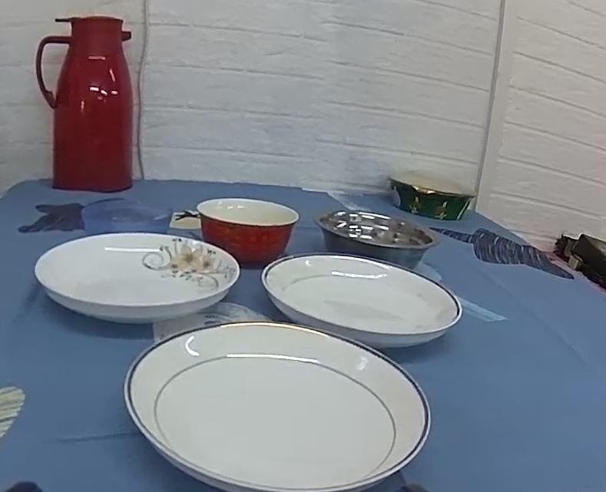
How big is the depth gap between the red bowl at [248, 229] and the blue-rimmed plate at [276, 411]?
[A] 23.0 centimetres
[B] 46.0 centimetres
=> A
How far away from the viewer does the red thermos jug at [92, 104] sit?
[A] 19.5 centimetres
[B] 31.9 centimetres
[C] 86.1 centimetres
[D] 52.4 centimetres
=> C
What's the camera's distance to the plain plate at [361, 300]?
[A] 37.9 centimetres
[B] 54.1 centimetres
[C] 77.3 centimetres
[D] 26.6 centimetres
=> B
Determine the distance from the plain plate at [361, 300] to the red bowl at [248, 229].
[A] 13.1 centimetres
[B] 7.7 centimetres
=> A
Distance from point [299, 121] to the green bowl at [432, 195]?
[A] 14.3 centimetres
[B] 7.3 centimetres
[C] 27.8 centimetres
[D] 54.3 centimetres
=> C
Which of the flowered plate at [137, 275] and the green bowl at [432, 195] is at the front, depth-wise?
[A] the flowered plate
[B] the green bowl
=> A
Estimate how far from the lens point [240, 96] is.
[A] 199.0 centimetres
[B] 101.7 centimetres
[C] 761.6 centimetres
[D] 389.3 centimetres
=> B
